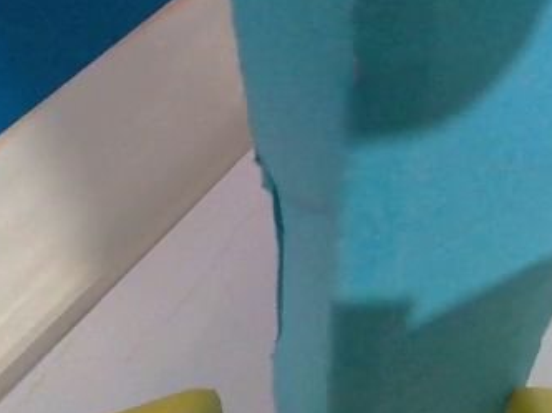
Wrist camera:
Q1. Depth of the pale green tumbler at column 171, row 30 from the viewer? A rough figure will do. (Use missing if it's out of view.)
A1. missing

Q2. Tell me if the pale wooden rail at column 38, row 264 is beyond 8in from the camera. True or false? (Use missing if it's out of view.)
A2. True.

